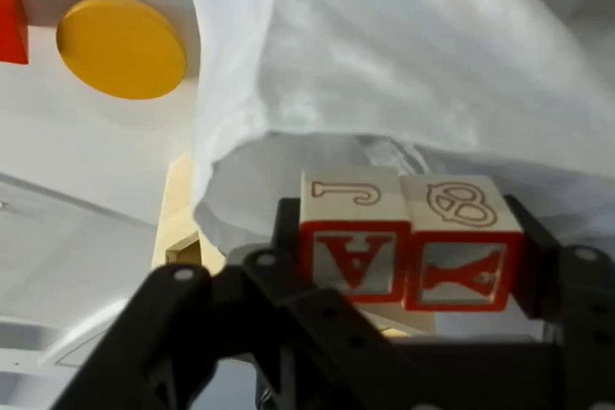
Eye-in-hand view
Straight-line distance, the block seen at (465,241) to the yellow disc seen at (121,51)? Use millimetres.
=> Taking depth into account, the block seen at (465,241) and the yellow disc seen at (121,51) are 231 mm apart.
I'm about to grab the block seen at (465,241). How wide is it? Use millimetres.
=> From the image, the width of the block seen at (465,241) is estimated at 31 mm.
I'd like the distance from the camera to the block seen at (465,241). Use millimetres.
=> The block seen at (465,241) lies at roughly 136 mm from the camera.
